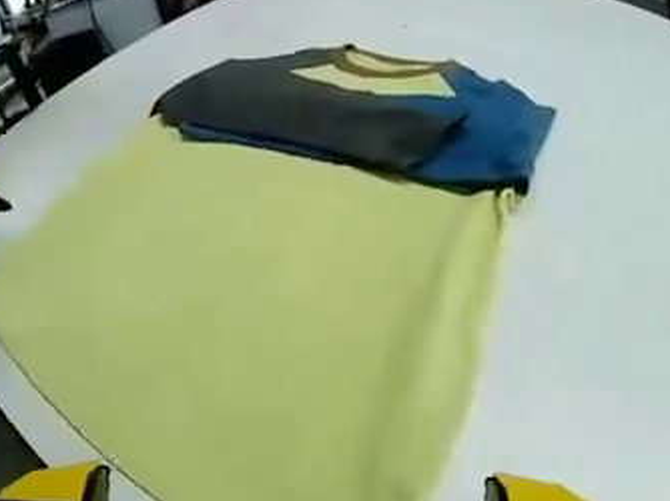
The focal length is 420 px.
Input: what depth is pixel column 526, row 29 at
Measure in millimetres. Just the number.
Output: 496
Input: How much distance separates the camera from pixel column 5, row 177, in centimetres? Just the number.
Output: 38.2
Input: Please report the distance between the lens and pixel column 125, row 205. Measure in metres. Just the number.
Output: 0.297
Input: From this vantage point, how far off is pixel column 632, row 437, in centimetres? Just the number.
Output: 14.6
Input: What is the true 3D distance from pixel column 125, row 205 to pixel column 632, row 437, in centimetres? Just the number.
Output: 35.7
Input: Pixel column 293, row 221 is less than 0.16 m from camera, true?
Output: no
